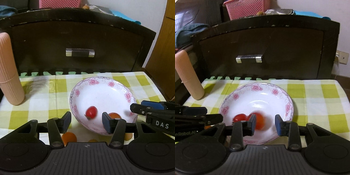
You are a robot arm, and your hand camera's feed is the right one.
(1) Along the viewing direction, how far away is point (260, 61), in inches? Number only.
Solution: 11.9
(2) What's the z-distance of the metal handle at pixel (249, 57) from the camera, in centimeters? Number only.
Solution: 30.4
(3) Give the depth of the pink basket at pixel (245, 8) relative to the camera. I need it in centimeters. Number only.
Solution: 39.3
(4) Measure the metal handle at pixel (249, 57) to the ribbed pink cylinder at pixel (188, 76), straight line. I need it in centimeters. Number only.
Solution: 21.0
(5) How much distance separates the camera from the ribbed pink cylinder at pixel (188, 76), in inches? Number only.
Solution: 10.0
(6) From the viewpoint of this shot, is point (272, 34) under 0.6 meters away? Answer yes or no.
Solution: Yes.
